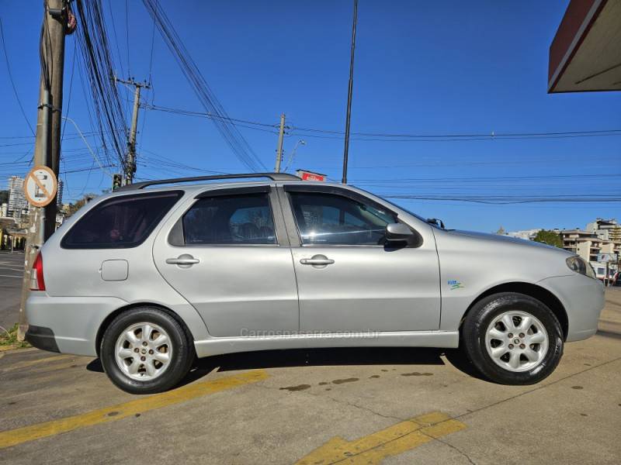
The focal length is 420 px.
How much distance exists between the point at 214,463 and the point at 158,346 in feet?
4.36

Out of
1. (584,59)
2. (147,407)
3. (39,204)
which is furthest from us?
(584,59)

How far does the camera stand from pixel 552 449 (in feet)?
8.04

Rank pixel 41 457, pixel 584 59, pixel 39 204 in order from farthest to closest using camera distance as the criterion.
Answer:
pixel 584 59, pixel 39 204, pixel 41 457

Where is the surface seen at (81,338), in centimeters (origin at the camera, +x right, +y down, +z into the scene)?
(-188, 87, 347)

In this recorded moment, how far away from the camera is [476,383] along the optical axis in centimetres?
348

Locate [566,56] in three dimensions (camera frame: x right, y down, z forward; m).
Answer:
(5.92, -4.07, 9.84)

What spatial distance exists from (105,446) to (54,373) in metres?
2.04

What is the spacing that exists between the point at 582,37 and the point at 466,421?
8.98 metres

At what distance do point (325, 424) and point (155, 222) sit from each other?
2.14 metres

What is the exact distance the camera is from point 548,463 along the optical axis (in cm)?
230

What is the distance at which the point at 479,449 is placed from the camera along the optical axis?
2447 mm

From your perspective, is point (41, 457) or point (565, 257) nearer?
point (41, 457)

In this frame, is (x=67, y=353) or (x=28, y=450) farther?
(x=67, y=353)

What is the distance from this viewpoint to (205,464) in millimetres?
2393

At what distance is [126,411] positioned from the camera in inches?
124

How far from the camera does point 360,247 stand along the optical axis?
11.5 ft

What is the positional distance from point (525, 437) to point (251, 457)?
5.44ft

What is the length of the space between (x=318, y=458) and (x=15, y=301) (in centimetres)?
1139

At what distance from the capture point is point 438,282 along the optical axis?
3.44 metres

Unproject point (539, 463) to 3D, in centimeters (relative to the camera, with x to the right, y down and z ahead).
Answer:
(124, 125, 230)

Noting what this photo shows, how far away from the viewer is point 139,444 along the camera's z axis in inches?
104

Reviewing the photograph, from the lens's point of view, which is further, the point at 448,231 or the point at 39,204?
the point at 39,204
